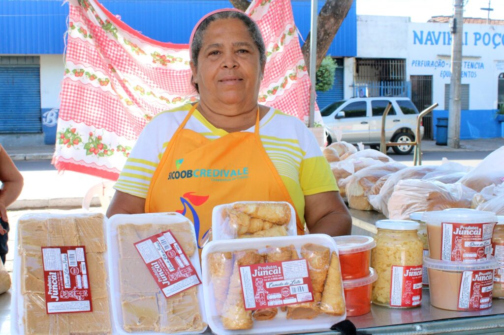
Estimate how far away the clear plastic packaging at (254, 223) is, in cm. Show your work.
Endpoints: (212, 222), (296, 217)
True size ≈ 26.1 cm
Size in pixels = √((296 - 212)² + (222 - 217)²) = 84 px
Focal length ≈ 510 px
Distance = focal length · true size / size in pixels = 510 · 26.1 / 84 = 158.5 cm
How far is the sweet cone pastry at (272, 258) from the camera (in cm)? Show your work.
Endpoints: (284, 246), (268, 320)
True size ≈ 20.8 cm
Size in pixels = √((284 - 268)² + (320 - 246)²) = 76 px
Distance = focal length · true size / size in pixels = 510 · 20.8 / 76 = 139.6 cm
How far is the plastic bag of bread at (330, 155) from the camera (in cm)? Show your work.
Endpoints: (323, 154), (338, 154)
True size ≈ 15.0 cm
Size in pixels = 338 - 323 = 15 px
Distance = focal length · true size / size in pixels = 510 · 15.0 / 15 = 510.0 cm
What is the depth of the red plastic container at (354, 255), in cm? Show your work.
Endpoints: (353, 235), (353, 279)
True size ≈ 13.3 cm
Size in pixels = 279 - 235 = 44 px
Distance = focal length · true size / size in pixels = 510 · 13.3 / 44 = 154.2 cm
